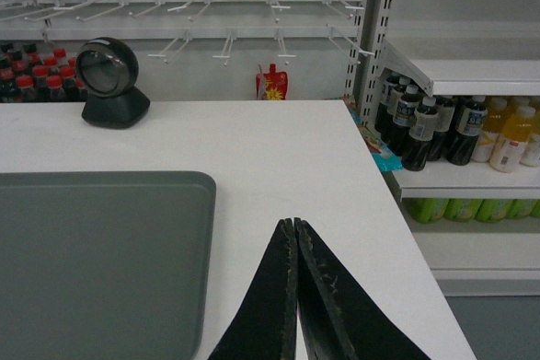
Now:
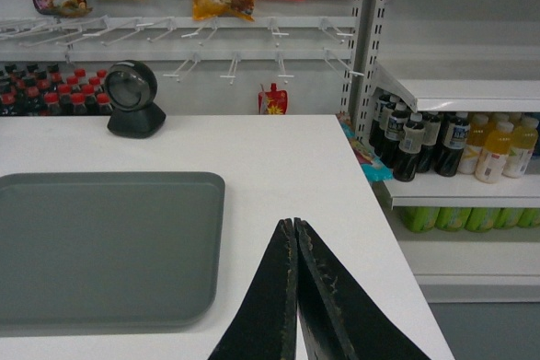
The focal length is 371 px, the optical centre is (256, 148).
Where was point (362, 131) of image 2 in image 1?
[368, 115]
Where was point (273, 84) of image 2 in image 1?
[272, 64]
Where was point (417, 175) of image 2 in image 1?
[427, 164]
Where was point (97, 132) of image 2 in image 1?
[71, 121]
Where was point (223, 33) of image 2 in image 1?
[216, 8]
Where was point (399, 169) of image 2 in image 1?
[409, 158]
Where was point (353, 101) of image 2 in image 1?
[359, 83]
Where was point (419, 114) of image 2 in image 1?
[433, 98]
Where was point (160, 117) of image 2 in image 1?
[143, 103]
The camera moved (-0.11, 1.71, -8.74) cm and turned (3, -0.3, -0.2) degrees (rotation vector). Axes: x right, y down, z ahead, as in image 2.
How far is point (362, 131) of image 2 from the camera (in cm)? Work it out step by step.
In image 1: (368, 115)
Lens distortion: small
Without the rotation = (368, 115) rotated by (-3, 0.3, 0.2) degrees = (370, 135)
Disparity in x = 370 − 362 = 8 px, too small to triangulate
Depth by eye ≈ 129.2 cm
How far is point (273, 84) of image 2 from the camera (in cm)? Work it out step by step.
In image 1: (272, 64)
Lens distortion: small
Without the rotation = (272, 64) rotated by (-3, 0.3, 0.2) degrees = (274, 84)
Disparity in x = 274 − 273 = 1 px, too small to triangulate
Depth by eye ≈ 116.7 cm
